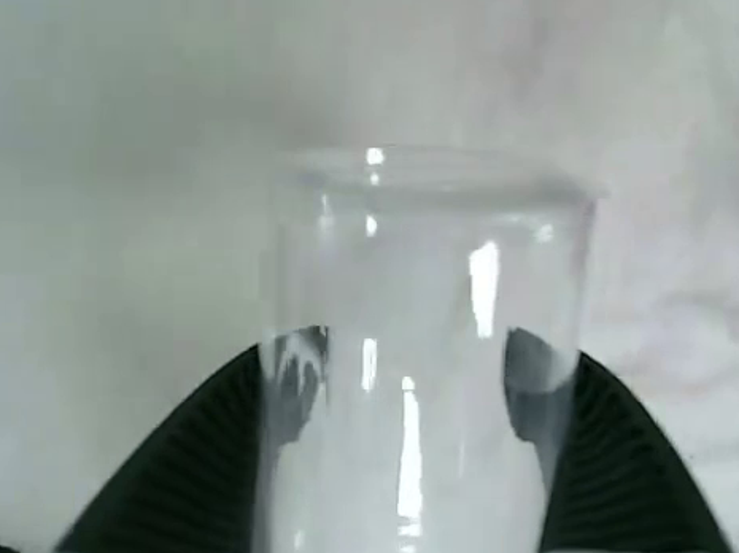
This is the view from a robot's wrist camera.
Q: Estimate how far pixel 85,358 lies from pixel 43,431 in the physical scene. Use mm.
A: 22 millimetres
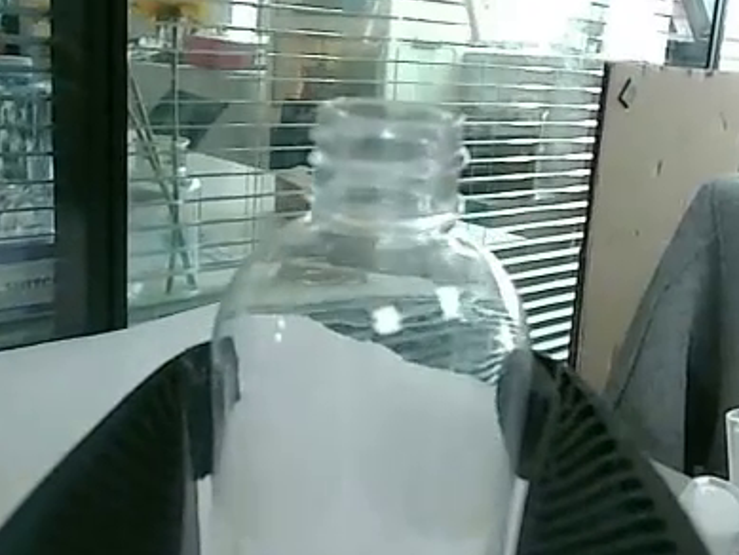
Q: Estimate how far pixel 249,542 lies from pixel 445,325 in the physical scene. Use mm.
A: 42 millimetres
